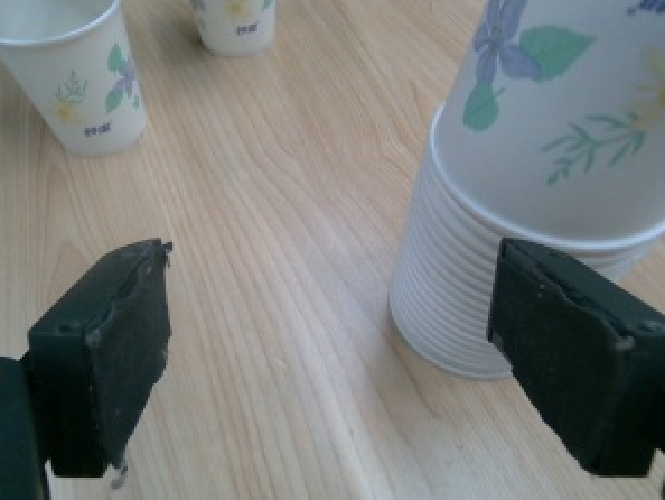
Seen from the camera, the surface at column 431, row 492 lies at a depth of 7.2 inches.
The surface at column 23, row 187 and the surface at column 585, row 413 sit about 11.2 inches from each other.
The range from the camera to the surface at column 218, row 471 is 7.2 inches.
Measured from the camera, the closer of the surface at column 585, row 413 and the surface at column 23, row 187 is the surface at column 585, row 413.
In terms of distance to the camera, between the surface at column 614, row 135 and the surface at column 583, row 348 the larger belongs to the surface at column 614, row 135.
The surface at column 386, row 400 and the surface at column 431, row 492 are 1.4 inches apart.
